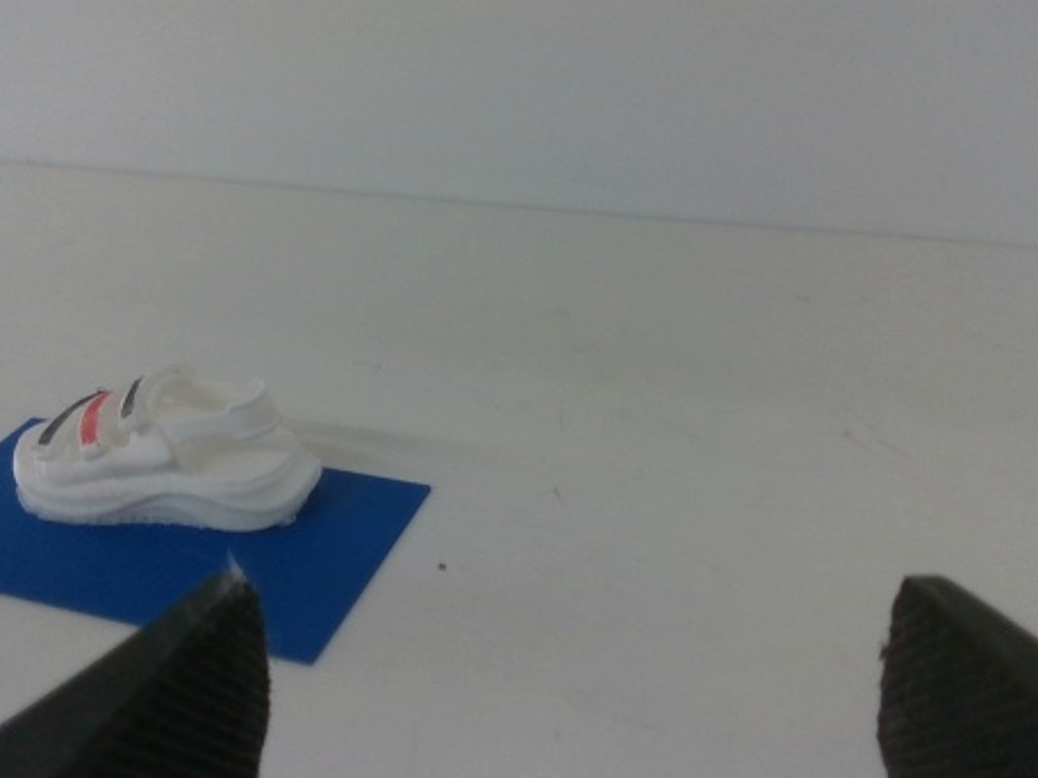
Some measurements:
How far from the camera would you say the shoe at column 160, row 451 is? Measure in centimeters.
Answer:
37.6 centimeters
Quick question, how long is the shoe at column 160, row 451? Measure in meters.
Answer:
0.111 meters
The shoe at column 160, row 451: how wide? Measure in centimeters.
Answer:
6.0 centimeters
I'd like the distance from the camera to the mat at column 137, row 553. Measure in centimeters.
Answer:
38.4 centimeters
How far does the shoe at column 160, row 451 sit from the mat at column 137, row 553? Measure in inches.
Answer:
1.6 inches
